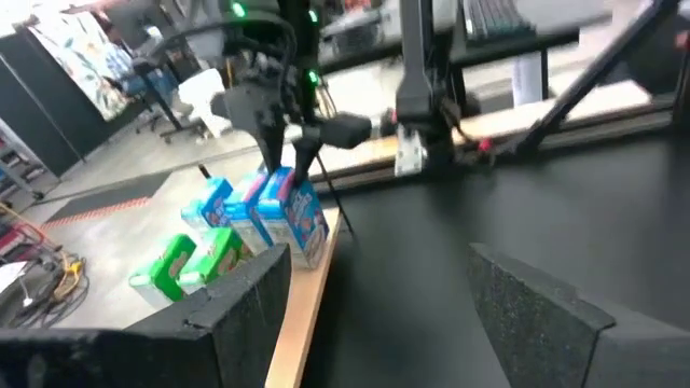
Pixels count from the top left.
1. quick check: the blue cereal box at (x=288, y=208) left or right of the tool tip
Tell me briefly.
Left.
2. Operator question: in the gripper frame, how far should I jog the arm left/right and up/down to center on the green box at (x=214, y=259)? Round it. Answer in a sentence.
Move 15 centimetres left and 13 centimetres down.
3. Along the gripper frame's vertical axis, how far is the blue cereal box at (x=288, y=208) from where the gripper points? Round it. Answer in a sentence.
The gripper should go 10 centimetres down.
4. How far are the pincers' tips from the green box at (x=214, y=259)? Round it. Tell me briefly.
30 centimetres from the fingertips.
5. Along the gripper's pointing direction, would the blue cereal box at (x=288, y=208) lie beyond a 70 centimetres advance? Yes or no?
No
